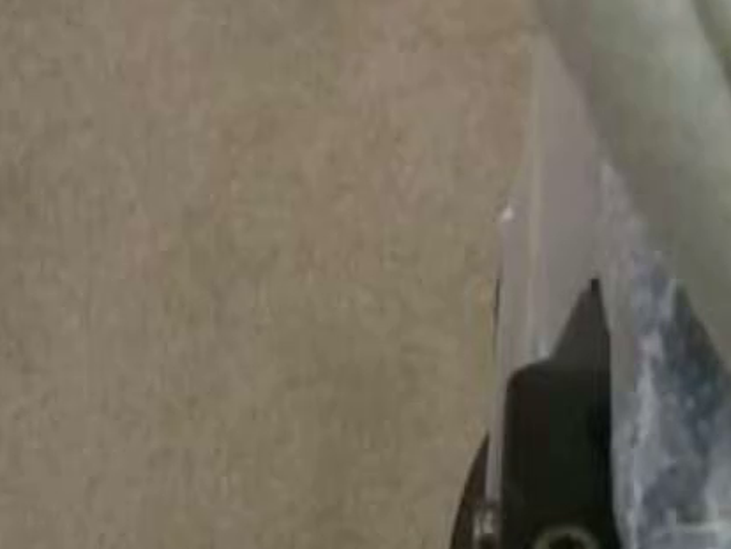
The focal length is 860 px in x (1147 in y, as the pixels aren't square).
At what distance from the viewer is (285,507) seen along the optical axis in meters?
0.46

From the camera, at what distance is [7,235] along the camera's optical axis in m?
0.53

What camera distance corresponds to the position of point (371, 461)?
1.530 ft

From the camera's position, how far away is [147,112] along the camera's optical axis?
0.57 meters

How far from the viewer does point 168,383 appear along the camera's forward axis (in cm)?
48.9

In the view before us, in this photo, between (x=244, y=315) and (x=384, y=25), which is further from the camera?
(x=384, y=25)

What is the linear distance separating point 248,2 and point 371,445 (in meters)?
0.26

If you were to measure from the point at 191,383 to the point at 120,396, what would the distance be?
0.04 metres

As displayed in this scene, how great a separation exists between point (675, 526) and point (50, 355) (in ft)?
1.50

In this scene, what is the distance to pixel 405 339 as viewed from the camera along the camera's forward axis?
498mm

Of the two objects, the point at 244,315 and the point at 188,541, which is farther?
the point at 244,315

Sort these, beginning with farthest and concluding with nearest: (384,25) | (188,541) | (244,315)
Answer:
(384,25) > (244,315) > (188,541)

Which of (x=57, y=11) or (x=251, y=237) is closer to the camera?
(x=251, y=237)

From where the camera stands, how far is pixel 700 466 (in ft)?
0.29

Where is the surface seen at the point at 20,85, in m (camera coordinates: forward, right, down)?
(0.583, -0.205, -0.085)

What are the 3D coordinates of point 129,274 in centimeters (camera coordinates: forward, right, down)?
(52.1, -12.8, 0.1)

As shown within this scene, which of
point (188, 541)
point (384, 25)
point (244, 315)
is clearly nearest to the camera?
point (188, 541)

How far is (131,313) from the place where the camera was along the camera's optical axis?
1.671ft

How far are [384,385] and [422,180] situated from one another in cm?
11.2

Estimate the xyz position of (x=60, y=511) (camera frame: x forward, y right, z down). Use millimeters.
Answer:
(461, -148, 90)

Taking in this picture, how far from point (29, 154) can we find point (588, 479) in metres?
0.51

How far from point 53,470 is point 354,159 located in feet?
0.71

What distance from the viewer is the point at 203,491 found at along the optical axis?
0.46 metres
